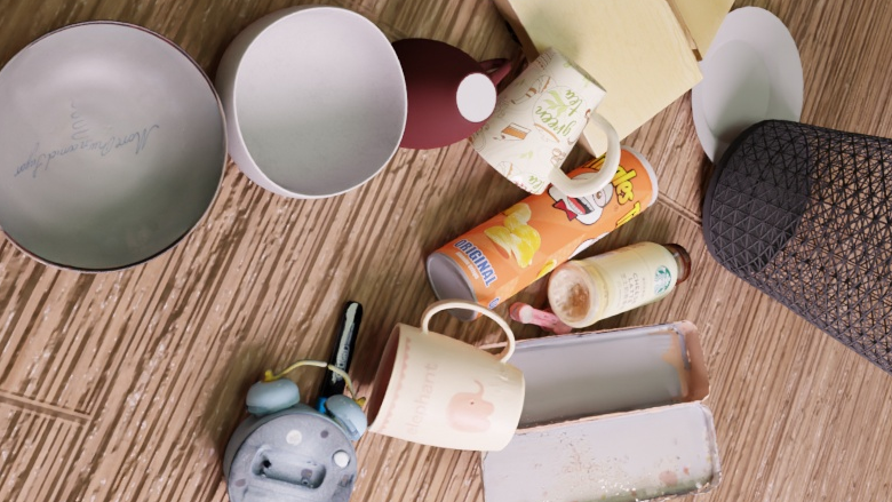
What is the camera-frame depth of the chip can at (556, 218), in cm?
88.2
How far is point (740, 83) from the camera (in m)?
1.057
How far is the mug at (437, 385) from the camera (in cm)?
79.2
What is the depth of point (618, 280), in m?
0.915
